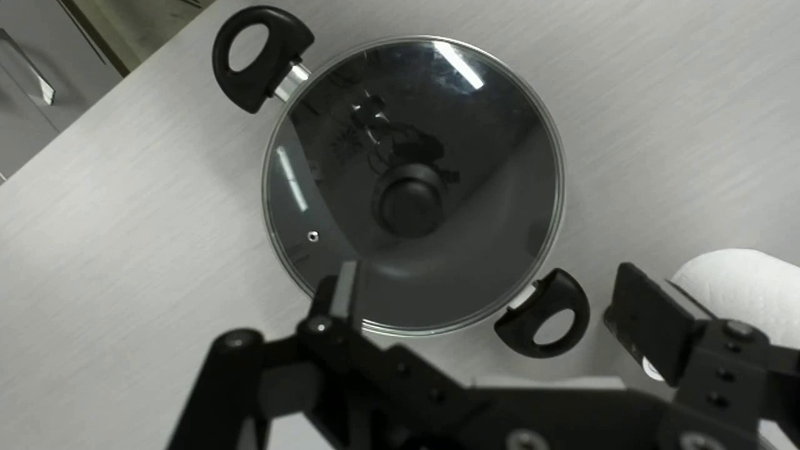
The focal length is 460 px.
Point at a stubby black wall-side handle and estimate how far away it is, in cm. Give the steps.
Location: (553, 294)
Edges: (515, 351), (582, 287)
Size in pixels = √((582 − 515)² + (351 − 287)²) = 93 px
Actual size ≈ 8.2 cm
Distance = focal length × actual size ÷ size in pixels = 460 × 8.2 ÷ 93 = 40.6 cm
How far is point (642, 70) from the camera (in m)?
0.445
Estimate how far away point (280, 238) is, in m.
0.408
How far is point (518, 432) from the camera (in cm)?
7.4
